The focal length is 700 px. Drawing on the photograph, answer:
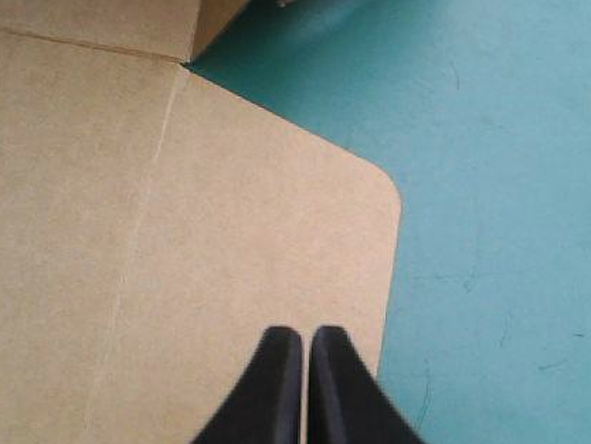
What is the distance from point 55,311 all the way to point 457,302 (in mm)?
148

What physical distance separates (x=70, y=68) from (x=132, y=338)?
0.111 meters

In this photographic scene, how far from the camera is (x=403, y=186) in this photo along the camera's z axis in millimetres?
272

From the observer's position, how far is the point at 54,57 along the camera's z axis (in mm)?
283

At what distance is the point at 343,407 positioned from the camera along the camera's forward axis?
3.61 inches

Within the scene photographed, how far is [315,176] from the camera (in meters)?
0.272

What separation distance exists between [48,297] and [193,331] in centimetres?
5.5

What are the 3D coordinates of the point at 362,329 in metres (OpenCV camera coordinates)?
(0.024, 0.040, 0.259)

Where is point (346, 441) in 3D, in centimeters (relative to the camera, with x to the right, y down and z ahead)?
(0.6, 2.6, 8.4)

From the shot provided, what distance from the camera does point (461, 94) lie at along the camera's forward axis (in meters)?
0.281

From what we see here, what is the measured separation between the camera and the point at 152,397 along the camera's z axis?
253 millimetres

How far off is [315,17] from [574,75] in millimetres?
108

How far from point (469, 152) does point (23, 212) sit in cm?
17.4

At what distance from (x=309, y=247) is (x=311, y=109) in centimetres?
5.6

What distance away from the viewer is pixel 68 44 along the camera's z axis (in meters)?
0.284

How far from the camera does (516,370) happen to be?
0.257 m

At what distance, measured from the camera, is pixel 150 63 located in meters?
0.283

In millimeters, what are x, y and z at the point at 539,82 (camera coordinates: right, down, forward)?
(98, -56, 282)
